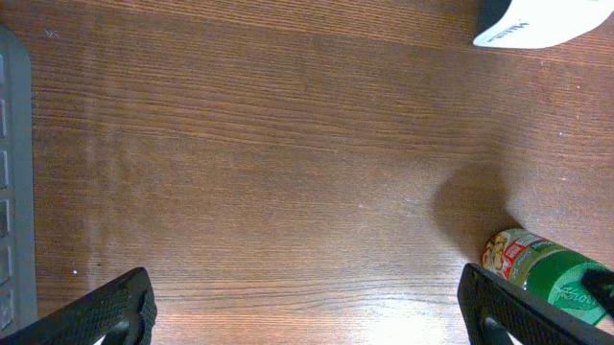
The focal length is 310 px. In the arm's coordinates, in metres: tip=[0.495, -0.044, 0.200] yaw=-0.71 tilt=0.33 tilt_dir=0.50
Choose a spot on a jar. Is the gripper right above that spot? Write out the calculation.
Jar: at (531, 262)
Where the gripper would land: (281, 177)
Error right in the picture ≈ 0.226 m
Error up in the picture ≈ -0.071 m
Picture right, in the arm's axes = (cos(yaw), sin(yaw)) = (cos(-0.71), sin(-0.71)) = (0.758, -0.652)
Picture up, in the arm's axes = (-sin(yaw), cos(yaw)) = (0.652, 0.758)
Move = error right · picture right + error up · picture up = 0.226 · (0.758, -0.652) + (-0.071) · (0.652, 0.758) = (0.125, -0.201) m
New position = tip + move = (0.495, -0.044) + (0.125, -0.201) = (0.620, -0.245) m
Length of the move = √(0.125² + (-0.201)²) = 0.237 m
Lined up (within 0.02 m)? 0.237 ≥ 0.02, so no
